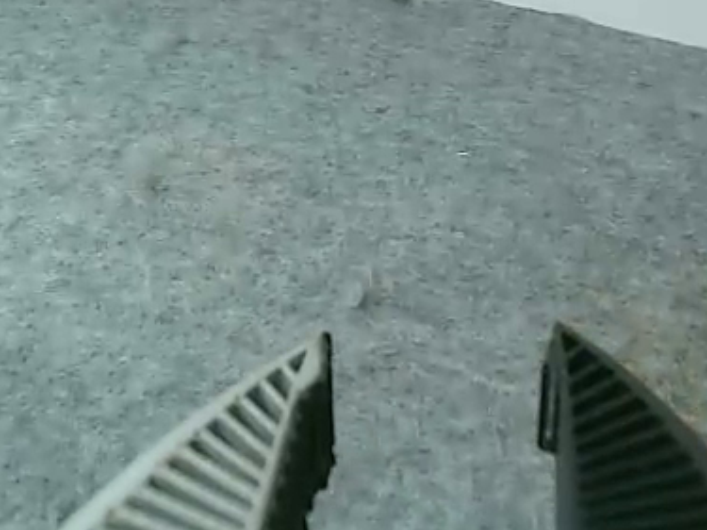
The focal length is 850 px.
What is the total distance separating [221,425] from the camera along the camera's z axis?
110mm

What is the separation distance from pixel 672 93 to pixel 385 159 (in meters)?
0.163

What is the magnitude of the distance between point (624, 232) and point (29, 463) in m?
0.235

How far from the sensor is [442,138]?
0.389m

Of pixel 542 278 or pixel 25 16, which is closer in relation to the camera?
pixel 542 278

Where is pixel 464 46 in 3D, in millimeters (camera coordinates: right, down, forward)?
(60, -119, 452)

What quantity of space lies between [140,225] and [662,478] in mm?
281

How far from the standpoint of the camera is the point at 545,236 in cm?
34.2

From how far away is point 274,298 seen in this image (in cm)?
31.3

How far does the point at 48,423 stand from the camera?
0.275 metres

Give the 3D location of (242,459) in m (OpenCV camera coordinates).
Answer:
(-0.013, 0.023, 0.104)

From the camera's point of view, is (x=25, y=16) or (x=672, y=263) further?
(x=25, y=16)

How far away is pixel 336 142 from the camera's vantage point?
1.261 feet

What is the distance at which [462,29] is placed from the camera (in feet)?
1.527

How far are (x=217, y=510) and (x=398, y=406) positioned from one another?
0.184 m

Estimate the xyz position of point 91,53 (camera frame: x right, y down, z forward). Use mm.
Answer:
(-132, -107, 437)

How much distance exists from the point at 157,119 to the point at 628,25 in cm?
28.8

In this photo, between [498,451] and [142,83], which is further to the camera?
[142,83]

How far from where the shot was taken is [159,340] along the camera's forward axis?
29.8 cm

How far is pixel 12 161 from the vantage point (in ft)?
1.223

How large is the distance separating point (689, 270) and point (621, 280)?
0.106 feet
